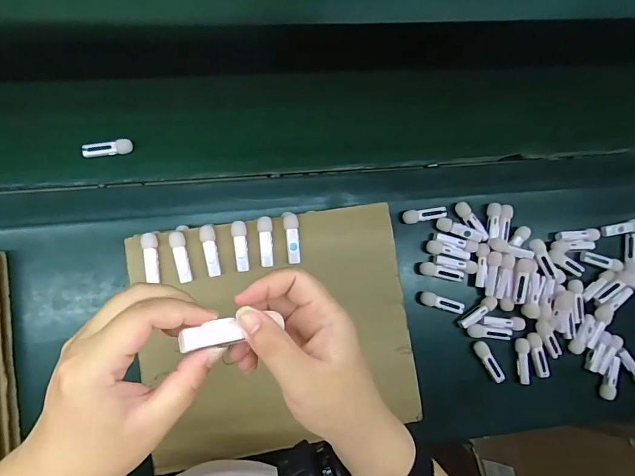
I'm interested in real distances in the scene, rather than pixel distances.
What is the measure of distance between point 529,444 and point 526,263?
1.667 feet

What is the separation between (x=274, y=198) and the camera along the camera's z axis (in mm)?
584

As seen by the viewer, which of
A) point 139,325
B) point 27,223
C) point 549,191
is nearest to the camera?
point 139,325

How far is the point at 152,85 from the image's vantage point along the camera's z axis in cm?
56.5

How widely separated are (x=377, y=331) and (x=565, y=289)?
0.300m

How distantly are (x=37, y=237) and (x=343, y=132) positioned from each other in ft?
1.478

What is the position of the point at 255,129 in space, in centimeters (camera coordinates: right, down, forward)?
(-9.6, -16.6, 60.8)

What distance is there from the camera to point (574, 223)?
66.3 cm

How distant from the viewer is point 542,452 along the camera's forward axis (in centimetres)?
86.4

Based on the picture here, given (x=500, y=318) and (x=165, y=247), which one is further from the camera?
(x=500, y=318)

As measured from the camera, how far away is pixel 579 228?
659 millimetres

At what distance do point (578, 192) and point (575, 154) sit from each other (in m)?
0.069

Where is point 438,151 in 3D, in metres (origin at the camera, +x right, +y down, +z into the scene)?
(0.194, -0.141, 0.666)

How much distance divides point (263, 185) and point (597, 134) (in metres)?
0.606

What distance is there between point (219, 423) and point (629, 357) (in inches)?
24.20

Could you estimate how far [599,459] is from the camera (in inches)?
29.56

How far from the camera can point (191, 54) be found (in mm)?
563

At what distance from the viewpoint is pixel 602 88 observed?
785 mm

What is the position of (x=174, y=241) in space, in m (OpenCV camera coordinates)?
(-0.181, 0.005, 0.496)

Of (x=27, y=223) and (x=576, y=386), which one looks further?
(x=576, y=386)

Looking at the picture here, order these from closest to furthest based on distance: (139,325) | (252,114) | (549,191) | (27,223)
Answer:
(139,325) → (27,223) → (252,114) → (549,191)

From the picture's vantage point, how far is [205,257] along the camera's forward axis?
50.5 cm

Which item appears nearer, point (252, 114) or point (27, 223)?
point (27, 223)
